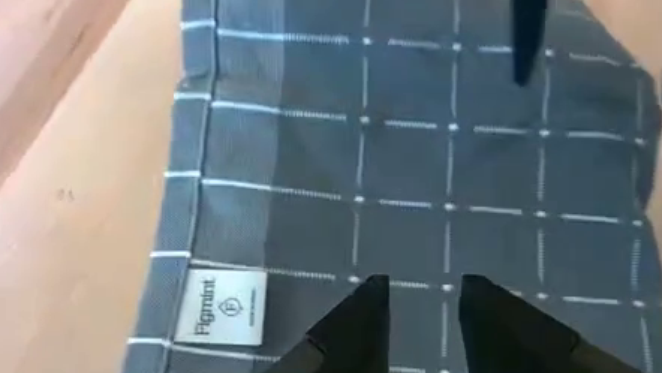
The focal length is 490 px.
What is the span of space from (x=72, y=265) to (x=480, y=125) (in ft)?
0.58

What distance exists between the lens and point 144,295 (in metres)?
0.20

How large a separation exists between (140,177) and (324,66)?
0.300 feet

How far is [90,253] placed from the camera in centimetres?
20.2

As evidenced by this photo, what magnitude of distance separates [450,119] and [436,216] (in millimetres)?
44

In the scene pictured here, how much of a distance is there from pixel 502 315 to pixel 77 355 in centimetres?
16.9

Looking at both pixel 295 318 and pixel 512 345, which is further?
pixel 295 318

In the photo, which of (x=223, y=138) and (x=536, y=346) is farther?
(x=223, y=138)

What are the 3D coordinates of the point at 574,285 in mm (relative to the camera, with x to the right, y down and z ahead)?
(102, 41, 192)

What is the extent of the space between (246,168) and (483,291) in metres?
0.14

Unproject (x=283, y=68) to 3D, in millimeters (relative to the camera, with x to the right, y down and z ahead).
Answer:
(-20, -52, 221)

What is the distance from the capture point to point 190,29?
0.728 ft

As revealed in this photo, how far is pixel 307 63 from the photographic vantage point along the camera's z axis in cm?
22.0

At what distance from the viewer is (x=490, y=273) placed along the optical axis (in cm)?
19.4

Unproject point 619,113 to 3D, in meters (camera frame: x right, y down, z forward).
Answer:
(0.133, -0.034, 0.212)

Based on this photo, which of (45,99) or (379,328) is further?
(45,99)

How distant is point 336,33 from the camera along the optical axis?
219 millimetres

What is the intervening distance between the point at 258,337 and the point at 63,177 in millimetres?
107

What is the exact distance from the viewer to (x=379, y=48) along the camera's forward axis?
0.22 metres

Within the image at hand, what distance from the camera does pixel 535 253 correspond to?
7.77 inches

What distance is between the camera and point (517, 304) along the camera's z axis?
0.276 feet
